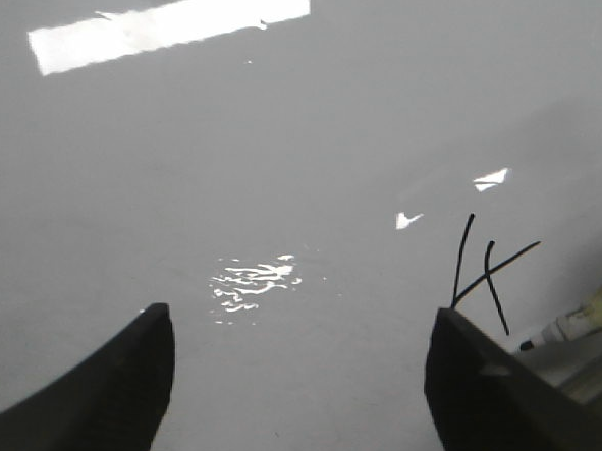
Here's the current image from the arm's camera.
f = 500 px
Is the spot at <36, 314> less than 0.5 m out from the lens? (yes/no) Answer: Yes
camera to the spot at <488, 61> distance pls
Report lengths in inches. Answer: 11.8 in
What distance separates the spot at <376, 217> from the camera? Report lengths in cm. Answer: 26.0 cm
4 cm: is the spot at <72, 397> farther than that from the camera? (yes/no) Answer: Yes
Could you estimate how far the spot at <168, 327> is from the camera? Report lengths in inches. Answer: 4.2 in
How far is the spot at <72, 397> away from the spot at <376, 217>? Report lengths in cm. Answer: 20.0 cm
